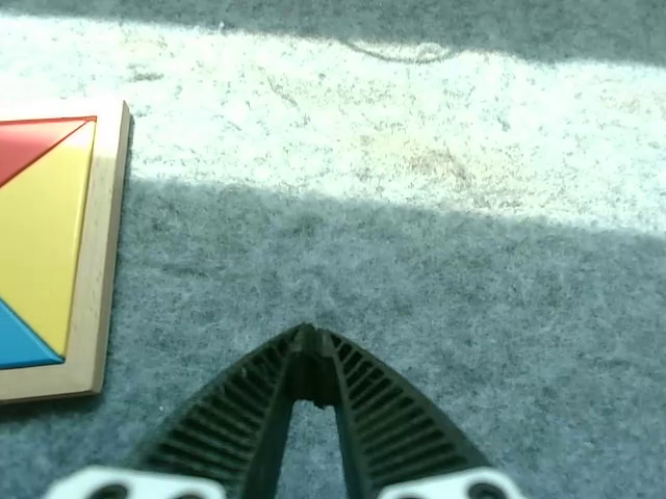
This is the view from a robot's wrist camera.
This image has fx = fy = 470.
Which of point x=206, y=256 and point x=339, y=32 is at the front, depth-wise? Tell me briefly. Point x=206, y=256, it seems.
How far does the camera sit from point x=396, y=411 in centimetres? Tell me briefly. The depth is 9.3 cm.
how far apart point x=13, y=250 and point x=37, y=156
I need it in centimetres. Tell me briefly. About 4.0 cm, straight-line.
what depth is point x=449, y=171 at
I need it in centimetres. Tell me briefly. Point x=449, y=171 sits about 19.8 cm away.
